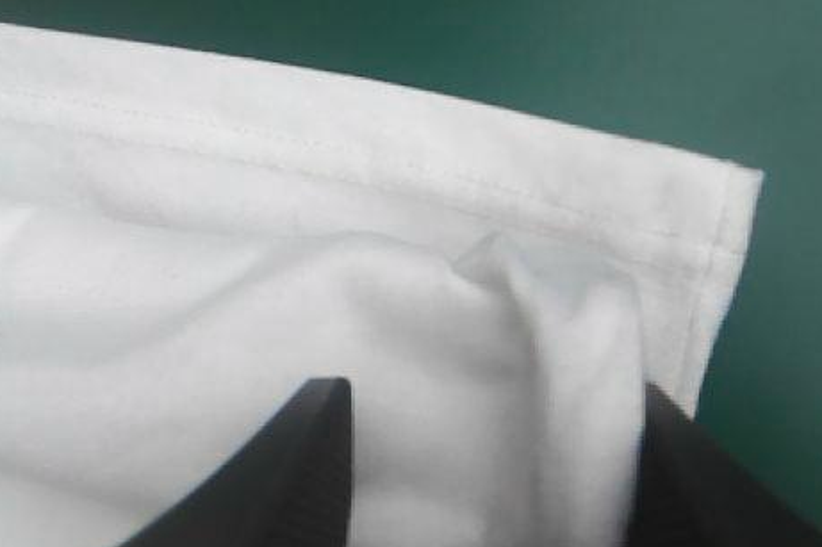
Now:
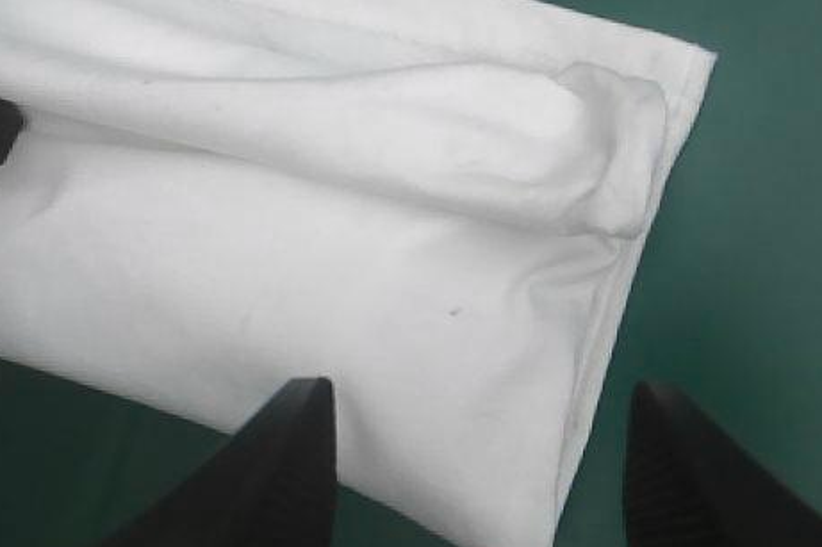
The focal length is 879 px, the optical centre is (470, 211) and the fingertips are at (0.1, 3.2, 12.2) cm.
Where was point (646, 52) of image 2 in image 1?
[653, 177]
